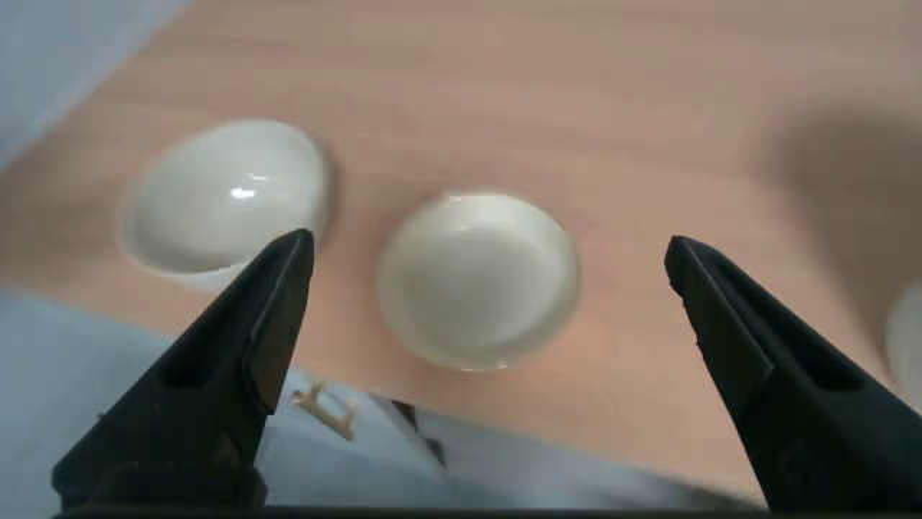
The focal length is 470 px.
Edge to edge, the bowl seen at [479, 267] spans 147 millimeters.
